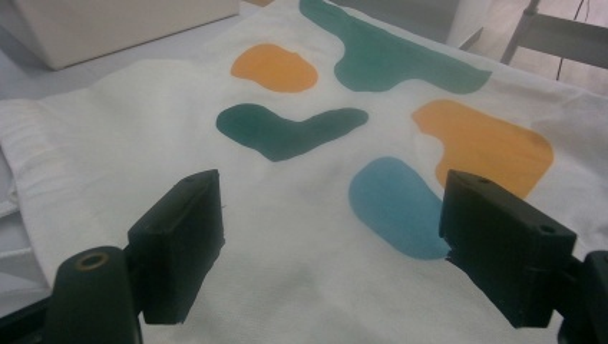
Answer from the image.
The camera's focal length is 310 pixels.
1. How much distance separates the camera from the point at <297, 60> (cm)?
Estimated at 32.0 cm.
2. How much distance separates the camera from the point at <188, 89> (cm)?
Estimated at 29.8 cm.
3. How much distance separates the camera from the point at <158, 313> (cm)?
Estimated at 6.9 cm.
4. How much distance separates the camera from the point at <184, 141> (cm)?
Estimated at 25.2 cm.
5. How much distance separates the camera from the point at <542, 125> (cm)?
Estimated at 23.5 cm.
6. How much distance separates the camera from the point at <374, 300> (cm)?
Estimated at 14.9 cm.
